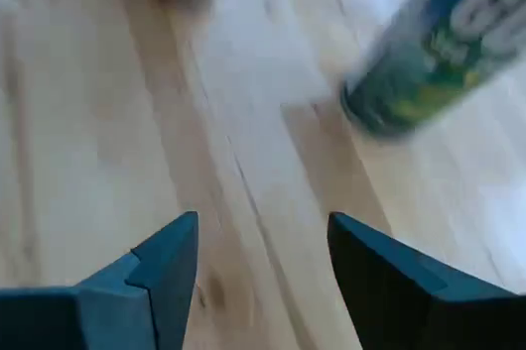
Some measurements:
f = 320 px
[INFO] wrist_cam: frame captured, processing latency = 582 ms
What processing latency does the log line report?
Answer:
The reported processing latency is 582 ms.
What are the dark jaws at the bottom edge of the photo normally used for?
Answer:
Grasping and holding objects
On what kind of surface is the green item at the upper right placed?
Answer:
On a wooden surface
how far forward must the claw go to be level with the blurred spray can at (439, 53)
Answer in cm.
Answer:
7.5 cm
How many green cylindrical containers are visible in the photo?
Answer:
One
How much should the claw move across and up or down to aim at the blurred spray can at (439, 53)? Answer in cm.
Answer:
right 8.9 cm, up 5.6 cm
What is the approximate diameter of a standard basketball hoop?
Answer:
About 46 centimetres (18 inches)
